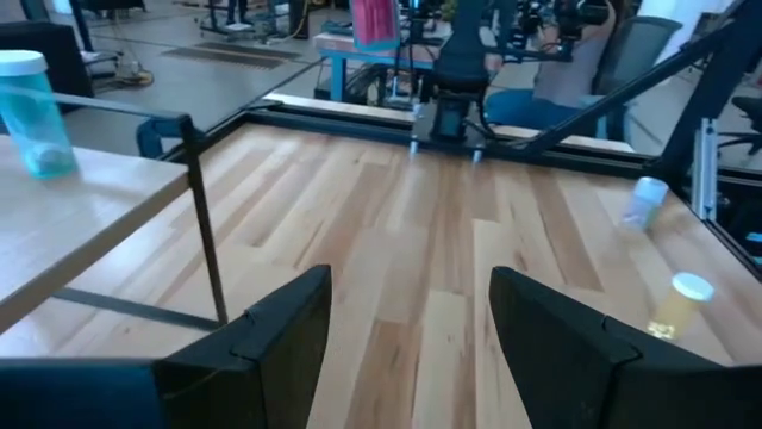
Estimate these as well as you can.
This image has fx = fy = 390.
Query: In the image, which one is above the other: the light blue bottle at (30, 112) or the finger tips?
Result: the light blue bottle at (30, 112)
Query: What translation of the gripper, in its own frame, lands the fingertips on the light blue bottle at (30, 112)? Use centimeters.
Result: 19.5 cm to the left; 3.9 cm up; 10.9 cm forward
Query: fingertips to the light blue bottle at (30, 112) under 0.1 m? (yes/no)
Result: no
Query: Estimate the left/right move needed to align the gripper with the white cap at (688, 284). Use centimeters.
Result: 24.2 cm to the right
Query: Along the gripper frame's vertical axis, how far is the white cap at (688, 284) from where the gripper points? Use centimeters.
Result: 10.4 cm down
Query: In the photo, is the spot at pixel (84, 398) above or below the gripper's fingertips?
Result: below
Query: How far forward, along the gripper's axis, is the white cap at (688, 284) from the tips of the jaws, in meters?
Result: 0.183 m
